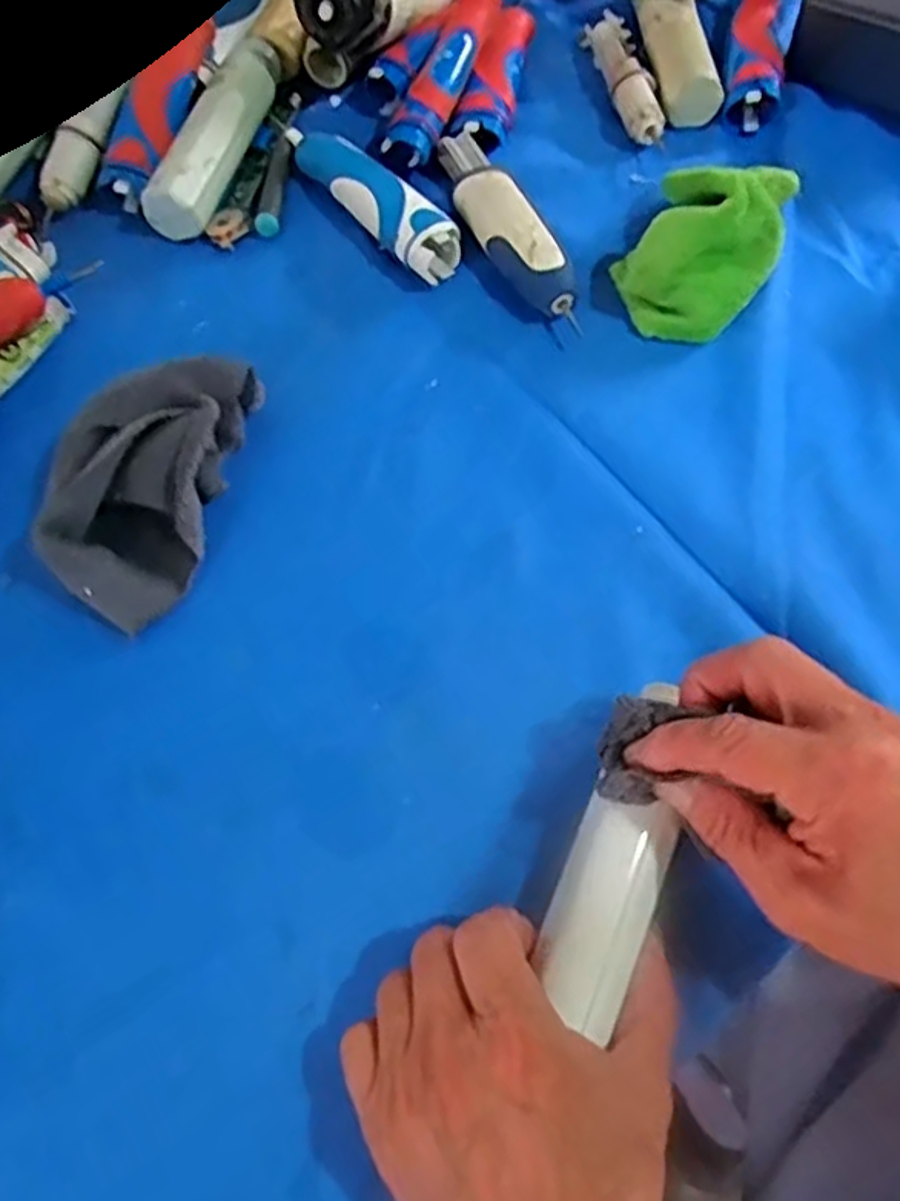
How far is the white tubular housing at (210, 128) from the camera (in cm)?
49.9
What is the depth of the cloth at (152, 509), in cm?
39.6
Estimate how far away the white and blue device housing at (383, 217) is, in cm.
47.7
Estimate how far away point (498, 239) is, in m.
0.449
